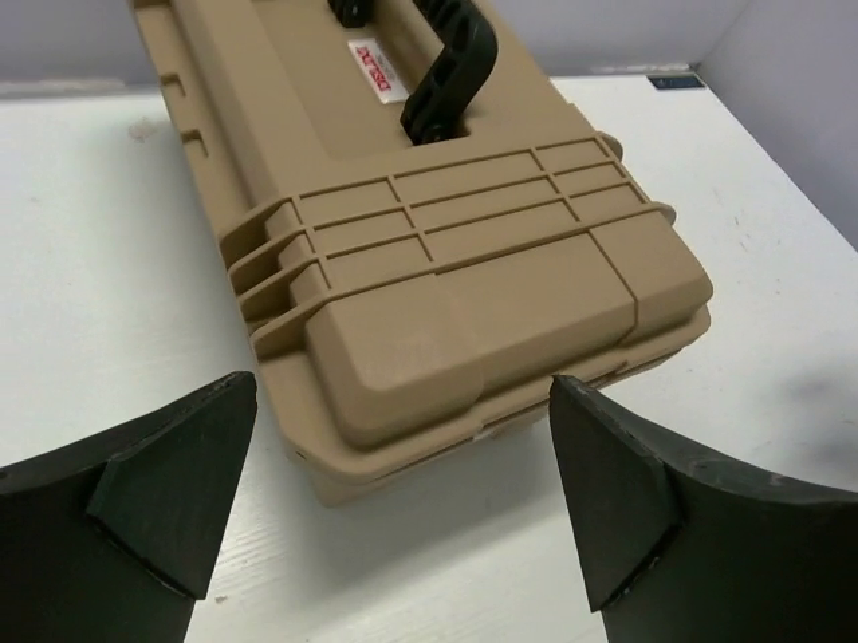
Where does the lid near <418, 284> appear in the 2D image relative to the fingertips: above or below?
above
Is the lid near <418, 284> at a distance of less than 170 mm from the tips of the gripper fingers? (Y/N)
Y
